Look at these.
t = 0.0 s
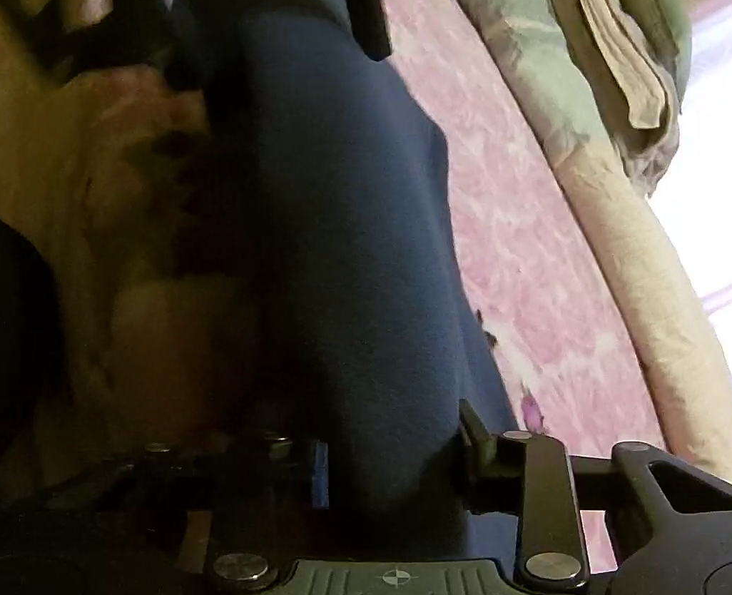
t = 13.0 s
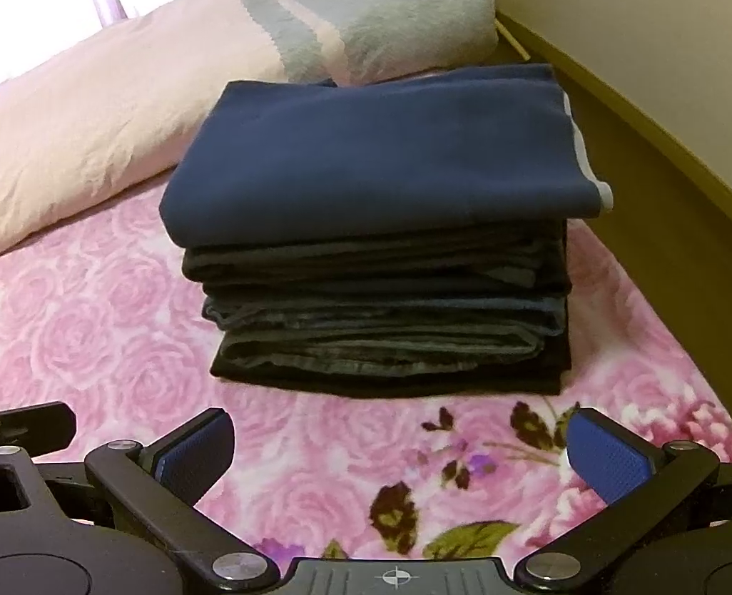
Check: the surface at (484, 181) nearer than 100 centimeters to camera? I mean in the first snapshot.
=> yes
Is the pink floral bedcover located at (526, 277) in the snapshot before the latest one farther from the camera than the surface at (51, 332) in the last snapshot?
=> no
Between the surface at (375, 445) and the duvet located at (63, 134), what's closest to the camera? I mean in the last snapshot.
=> the surface at (375, 445)
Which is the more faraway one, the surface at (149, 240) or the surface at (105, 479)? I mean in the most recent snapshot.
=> the surface at (149, 240)
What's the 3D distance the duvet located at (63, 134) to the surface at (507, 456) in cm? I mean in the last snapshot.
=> about 88.8 centimeters
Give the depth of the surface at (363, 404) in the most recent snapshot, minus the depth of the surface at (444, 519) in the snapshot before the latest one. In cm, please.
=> 43.0 centimeters
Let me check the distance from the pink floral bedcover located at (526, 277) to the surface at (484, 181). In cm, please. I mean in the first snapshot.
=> about 10.2 centimeters
